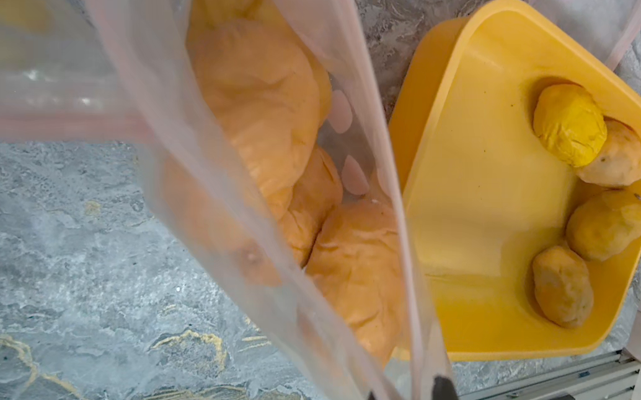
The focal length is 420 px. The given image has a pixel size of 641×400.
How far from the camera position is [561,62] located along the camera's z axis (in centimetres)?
30.5

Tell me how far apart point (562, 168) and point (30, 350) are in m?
0.451

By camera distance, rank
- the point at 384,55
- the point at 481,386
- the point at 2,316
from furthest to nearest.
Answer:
1. the point at 481,386
2. the point at 384,55
3. the point at 2,316

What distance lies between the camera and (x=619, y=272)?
404 millimetres

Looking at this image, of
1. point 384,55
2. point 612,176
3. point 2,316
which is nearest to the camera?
point 2,316

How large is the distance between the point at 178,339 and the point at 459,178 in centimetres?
23.8

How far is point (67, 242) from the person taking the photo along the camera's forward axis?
263 mm

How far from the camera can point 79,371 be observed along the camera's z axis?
28.7cm

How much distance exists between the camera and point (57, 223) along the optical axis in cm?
25.8

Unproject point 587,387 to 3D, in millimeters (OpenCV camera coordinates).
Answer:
(394, 263, 570)

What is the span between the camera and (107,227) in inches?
10.52

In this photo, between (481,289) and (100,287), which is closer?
(100,287)

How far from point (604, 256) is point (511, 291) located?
0.107 metres

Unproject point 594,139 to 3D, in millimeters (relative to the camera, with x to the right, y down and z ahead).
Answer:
(250, -51, 336)

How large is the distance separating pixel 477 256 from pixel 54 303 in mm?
319

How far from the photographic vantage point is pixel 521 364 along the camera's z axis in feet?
1.603

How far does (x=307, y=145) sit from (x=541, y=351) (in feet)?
1.028

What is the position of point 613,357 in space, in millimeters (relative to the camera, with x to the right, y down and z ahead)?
(483, 248, 625)

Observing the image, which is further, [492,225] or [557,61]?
[492,225]

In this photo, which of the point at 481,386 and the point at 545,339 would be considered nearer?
the point at 545,339

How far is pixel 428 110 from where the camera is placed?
24.2 cm

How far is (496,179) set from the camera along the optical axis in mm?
374

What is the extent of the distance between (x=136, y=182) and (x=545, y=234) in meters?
0.390
